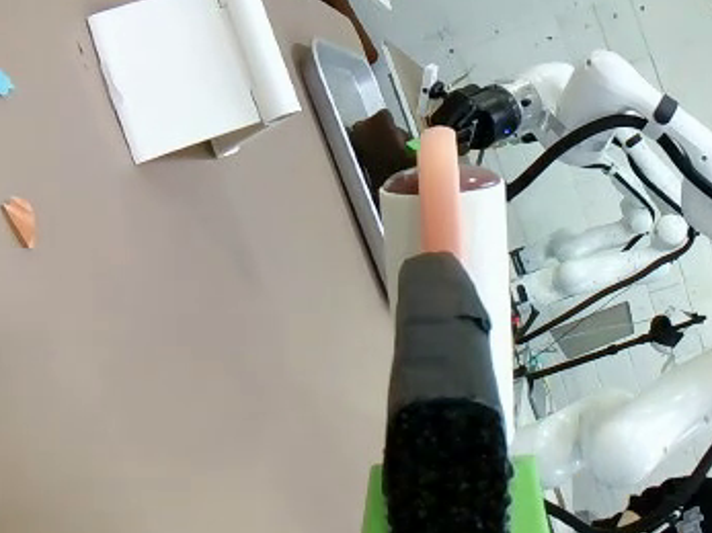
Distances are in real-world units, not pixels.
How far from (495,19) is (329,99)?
3.278 meters

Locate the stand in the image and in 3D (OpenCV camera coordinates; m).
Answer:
(185, 66), at (-0.111, -0.129, 0.460)

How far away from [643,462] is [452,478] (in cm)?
98.9

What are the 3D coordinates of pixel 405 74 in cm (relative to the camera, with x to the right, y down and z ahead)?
(16.6, -68.5, 257.8)

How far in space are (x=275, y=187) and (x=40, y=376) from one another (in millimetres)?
378

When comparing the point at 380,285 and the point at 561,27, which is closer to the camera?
the point at 380,285

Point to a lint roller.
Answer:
(452, 230)

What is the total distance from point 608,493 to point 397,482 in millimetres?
1069

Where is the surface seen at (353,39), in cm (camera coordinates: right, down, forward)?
(-0.9, -39.1, 123.8)

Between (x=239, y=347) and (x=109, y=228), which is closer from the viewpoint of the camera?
(x=109, y=228)

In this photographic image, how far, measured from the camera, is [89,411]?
0.335 meters

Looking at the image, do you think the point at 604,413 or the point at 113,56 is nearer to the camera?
the point at 113,56

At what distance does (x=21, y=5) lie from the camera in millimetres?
374

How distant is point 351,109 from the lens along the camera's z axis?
40.73 inches

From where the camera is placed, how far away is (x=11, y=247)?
1.052 feet

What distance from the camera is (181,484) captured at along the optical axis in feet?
1.258

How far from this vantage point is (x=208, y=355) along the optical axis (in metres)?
0.460

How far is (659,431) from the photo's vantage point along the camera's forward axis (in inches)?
38.11

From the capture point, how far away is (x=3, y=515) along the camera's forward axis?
26.1 centimetres
